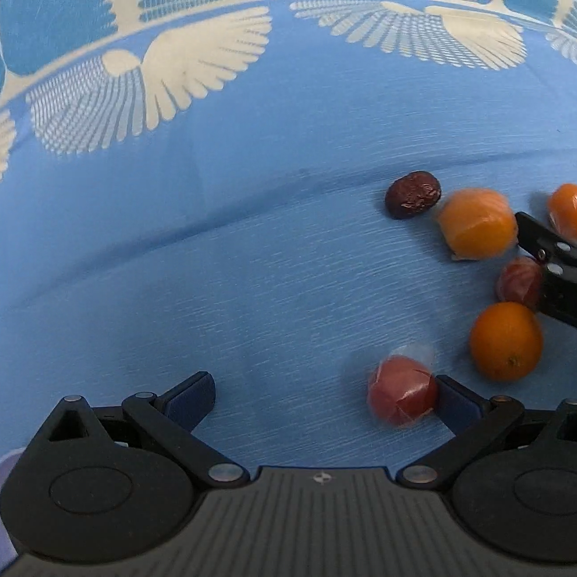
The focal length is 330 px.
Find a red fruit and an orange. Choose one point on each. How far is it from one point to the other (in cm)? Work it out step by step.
Red fruit: pixel (402, 387), depth ≈ 12.4 cm
Orange: pixel (506, 335), depth ≈ 12.5 cm
Difference across the image ≈ 5.0 cm
Depth difference = 12.5 - 12.4 = 0.1 cm
Total distance = √(difference across the image² + depth difference²) = √(5.0² + 0.1²) = 5.0 cm
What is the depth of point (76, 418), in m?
0.071
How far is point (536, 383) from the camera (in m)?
0.140
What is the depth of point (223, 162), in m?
0.182
